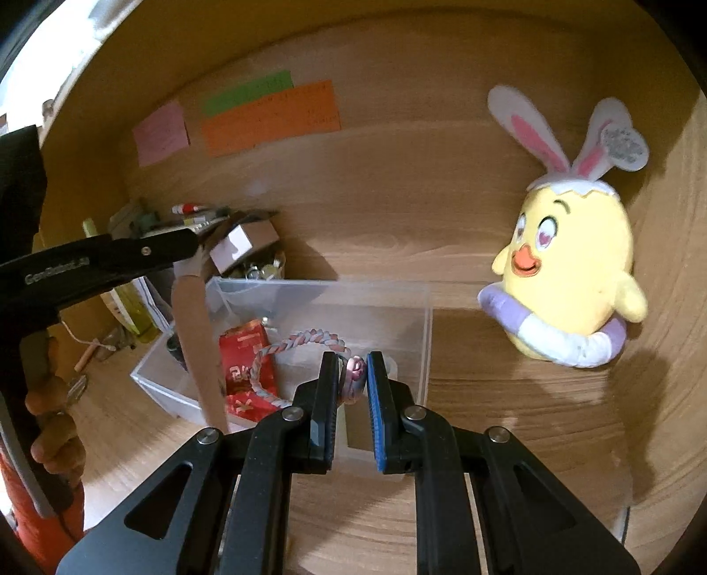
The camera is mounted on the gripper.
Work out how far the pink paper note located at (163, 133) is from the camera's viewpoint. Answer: About 0.314 m from the camera.
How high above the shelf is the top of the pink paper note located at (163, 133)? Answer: It reaches 0.322 m.
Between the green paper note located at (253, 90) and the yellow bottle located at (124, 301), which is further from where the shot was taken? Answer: The farther one is the yellow bottle.
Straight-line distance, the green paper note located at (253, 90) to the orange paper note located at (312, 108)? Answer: About 0.088 m, straight-line.
